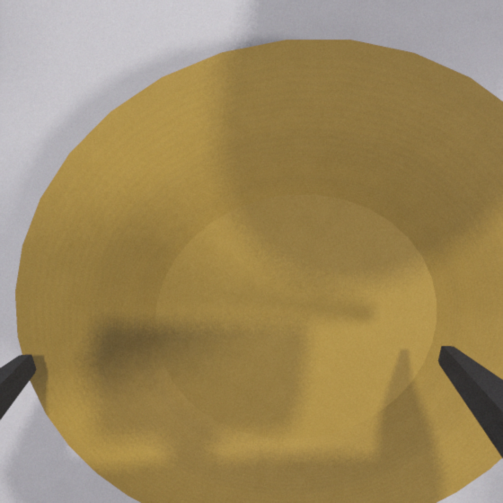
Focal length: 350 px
<question>closer to the fingers: the surface at (31, 144) or the plate at (274, 279)</question>
<answer>the plate at (274, 279)</answer>
<question>how far is the surface at (417, 232) in front of gripper along the direction its pointing
I need it in mm. Roughly is fine. Write numbers in words.</question>
<answer>fifteen millimetres</answer>
<question>Report the distance the surface at (233, 421) lies ahead of the fingertips along the gripper's heading. I need it in mm. Roughly is fine. Write numbers in words.</question>
<answer>fourteen millimetres</answer>
<question>How much should the claw move across and up or down to aim at the surface at (417, 232)? I need it in mm. Roughly is fine. Write numbers in words.</question>
<answer>right forty-six millimetres, up twenty-seven millimetres</answer>
<question>Could you tell me the side and height adjustment to line the gripper up with the surface at (233, 421)? I need it in mm. Roughly is fine. Write numbers in words.</question>
<answer>left two millimetres, down thirty-six millimetres</answer>
